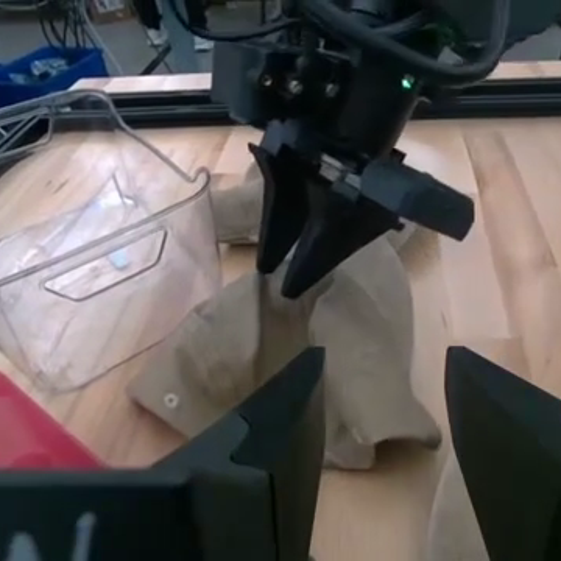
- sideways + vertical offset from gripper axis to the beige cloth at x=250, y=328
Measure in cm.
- Left: 7 cm, down: 8 cm
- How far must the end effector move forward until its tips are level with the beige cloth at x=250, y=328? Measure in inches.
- 8 in
